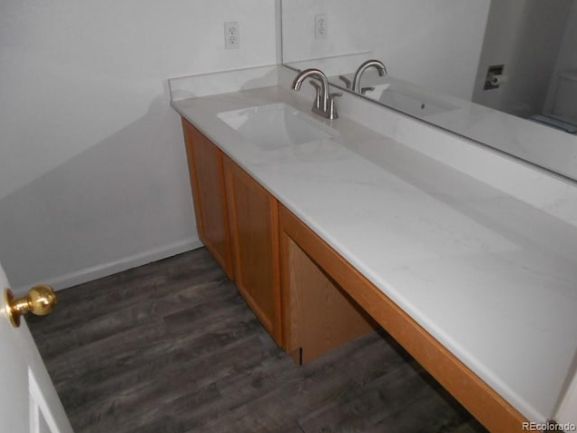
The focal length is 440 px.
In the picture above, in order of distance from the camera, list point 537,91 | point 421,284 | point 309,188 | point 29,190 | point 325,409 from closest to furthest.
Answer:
point 421,284 < point 537,91 < point 309,188 < point 325,409 < point 29,190

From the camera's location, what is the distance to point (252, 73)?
7.23ft

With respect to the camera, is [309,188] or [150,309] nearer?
[309,188]

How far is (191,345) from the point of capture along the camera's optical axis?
1.86 metres

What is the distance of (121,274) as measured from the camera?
7.56 ft

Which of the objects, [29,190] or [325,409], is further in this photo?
[29,190]

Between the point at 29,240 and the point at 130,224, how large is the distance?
17.5 inches

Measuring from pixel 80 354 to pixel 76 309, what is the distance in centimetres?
30

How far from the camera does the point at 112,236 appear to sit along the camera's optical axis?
2.23 metres

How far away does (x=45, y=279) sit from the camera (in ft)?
7.10

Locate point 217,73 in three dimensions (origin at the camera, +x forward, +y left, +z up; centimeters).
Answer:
(212, 34, 68)

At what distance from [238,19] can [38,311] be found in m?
1.75

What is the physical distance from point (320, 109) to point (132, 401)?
4.49ft

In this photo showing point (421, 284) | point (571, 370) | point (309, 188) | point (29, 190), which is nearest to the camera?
point (571, 370)

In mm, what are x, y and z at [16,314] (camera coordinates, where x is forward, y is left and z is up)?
(681, 417, -150)

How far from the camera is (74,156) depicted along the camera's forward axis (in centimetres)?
198

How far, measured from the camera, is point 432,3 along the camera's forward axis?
1440 millimetres

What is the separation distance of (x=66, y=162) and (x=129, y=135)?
11.6 inches

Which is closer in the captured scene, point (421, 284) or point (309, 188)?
point (421, 284)

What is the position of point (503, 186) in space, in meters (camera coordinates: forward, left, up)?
(1.27, -0.61, 0.09)

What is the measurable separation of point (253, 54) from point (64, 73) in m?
0.85

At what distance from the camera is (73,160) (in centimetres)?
199

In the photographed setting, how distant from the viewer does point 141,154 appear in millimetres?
2124
